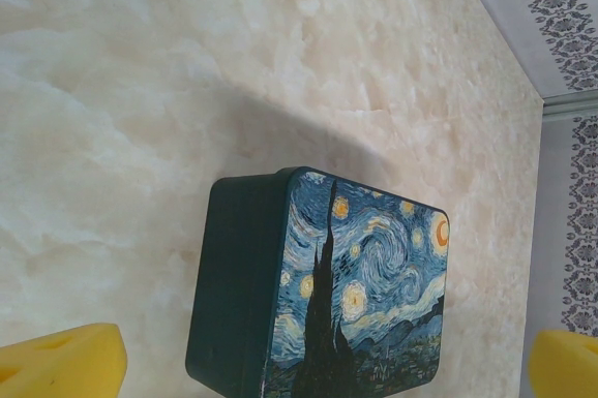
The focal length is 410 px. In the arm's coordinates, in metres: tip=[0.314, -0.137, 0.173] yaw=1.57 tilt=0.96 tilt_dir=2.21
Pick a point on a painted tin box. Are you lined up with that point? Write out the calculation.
Painted tin box: pixel (316, 322)
Where the gripper would land if it went straight down: (82, 279)
Error right in the picture ~ 0.086 m
Error up in the picture ~ -0.023 m
Picture right, in the arm's axes = (cos(yaw), sin(yaw)) = (cos(1.57), sin(1.57)) = (0.001, 1.000)
Picture up, in the arm's axes = (-sin(yaw), cos(yaw)) = (-1.000, 0.001)
Move = error right * picture right + error up * picture up = 0.086 * (0.001, 1.000) + (-0.023) * (-1.000, 0.001) = (0.023, 0.086) m
Target = tip + move = (0.314, -0.137) + (0.023, 0.086) = (0.337, -0.051) m
Length of the move = sqrt(0.023**2 + 0.086**2) = 0.089 m
Lined up (within 0.02 m)? 0.089 >= 0.02, so no
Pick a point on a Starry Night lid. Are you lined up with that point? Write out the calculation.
Starry Night lid: pixel (357, 332)
Where the gripper would land if it went straight down: (82, 279)
Error right in the picture ~ 0.121 m
Error up in the picture ~ -0.035 m
Picture right, in the arm's axes = (cos(yaw), sin(yaw)) = (cos(1.57), sin(1.57)) = (0.001, 1.000)
Picture up, in the arm's axes = (-sin(yaw), cos(yaw)) = (-1.000, 0.001)
Move = error right * picture right + error up * picture up = 0.121 * (0.001, 1.000) + (-0.035) * (-1.000, 0.001) = (0.035, 0.121) m
Target = tip + move = (0.314, -0.137) + (0.035, 0.121) = (0.349, -0.016) m
Length of the move = sqrt(0.035**2 + 0.121**2) = 0.126 m
Lined up (within 0.02 m)? 0.126 >= 0.02, so no
